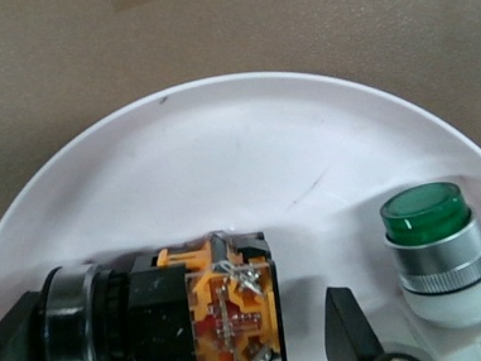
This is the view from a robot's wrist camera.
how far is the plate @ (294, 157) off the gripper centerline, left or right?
Right by 0.033 metres.
